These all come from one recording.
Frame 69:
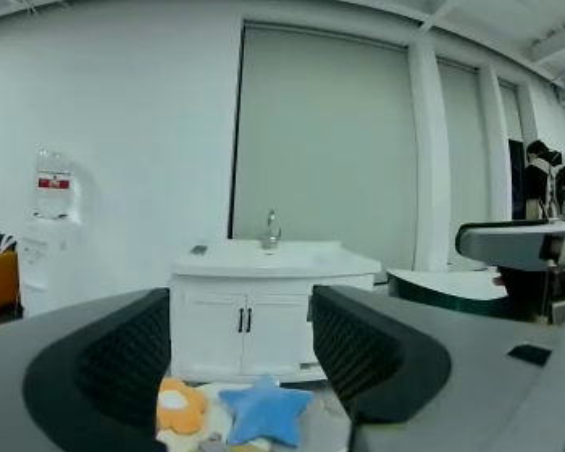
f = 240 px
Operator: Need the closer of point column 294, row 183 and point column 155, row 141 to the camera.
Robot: Point column 155, row 141
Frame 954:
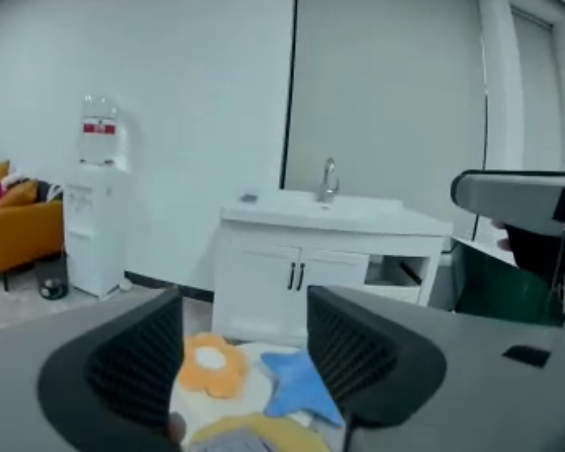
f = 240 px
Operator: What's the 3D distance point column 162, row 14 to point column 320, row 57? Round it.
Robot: 1.1 metres
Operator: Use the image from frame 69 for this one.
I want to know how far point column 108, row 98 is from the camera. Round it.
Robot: 1.3 metres
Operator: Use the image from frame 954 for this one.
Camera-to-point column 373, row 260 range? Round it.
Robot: 1.2 metres
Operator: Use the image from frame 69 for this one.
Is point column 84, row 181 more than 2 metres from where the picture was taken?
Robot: No
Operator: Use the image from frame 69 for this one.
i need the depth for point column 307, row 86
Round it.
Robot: 1.7 metres
